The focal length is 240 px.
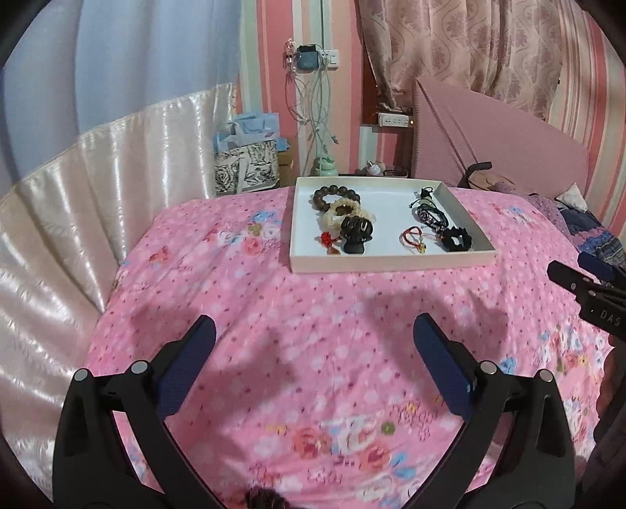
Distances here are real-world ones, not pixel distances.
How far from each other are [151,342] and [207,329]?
21.8cm

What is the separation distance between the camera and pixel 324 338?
0.26 m

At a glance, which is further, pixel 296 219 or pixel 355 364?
pixel 296 219

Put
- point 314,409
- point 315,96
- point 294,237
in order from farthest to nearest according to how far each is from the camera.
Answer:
1. point 315,96
2. point 294,237
3. point 314,409

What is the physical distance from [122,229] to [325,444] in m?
0.47

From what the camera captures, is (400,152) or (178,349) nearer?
(178,349)

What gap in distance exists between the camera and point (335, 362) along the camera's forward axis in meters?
0.24

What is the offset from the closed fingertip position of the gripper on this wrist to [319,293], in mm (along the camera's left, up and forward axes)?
(-8, -22, 179)

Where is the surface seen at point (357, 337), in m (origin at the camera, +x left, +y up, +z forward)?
(-0.051, -0.099, 0.259)

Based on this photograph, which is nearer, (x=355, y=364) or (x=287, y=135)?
(x=355, y=364)

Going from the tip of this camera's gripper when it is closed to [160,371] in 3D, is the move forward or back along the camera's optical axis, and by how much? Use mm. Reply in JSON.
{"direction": "back", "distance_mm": 69}

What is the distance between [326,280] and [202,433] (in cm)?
24.5

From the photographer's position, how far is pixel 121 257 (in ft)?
1.18

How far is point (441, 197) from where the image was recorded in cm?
47.9

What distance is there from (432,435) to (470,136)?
1.25m

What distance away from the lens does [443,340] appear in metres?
0.08

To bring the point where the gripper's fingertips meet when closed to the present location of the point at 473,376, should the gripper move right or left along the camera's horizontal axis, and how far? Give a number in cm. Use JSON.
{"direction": "right", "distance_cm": 5.3}

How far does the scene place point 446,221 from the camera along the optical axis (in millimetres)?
414

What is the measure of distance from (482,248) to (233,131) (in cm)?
102.6

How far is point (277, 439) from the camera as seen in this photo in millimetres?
173

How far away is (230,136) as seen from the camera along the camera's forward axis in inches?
36.59

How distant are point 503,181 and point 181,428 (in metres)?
1.53

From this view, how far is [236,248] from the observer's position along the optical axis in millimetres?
349

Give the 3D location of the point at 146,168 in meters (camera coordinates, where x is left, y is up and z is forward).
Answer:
(0.346, 0.170, 0.397)

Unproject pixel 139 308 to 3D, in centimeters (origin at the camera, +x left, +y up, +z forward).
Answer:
(24.5, -8.3, 27.1)

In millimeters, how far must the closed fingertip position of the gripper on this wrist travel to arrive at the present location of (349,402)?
139

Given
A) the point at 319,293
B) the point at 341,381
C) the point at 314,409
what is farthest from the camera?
the point at 319,293
